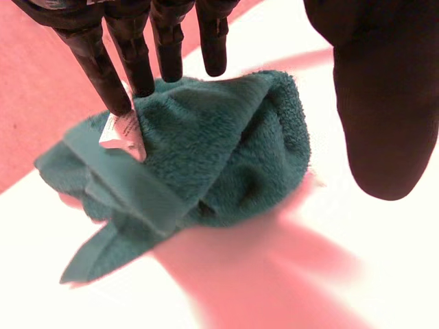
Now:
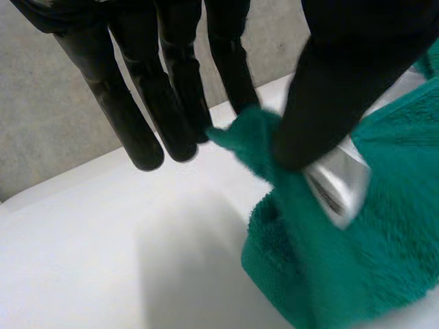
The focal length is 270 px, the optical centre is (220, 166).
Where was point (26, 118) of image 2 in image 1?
out of view
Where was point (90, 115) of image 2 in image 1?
out of view
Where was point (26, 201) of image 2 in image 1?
out of view
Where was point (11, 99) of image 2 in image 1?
out of view
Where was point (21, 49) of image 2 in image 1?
out of view
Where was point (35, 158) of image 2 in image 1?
out of view
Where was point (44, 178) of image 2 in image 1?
out of view
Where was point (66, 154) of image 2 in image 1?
out of view
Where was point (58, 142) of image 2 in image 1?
out of view
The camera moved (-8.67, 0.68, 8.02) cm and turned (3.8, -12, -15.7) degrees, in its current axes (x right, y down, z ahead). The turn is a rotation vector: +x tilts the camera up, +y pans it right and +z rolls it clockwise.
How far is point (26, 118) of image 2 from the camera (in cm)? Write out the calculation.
In image 1: out of view, so can't triangulate
Depth by eye: about 58.1 cm
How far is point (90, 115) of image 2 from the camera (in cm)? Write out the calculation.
In image 1: out of view, so can't triangulate
Depth by eye: about 62.0 cm
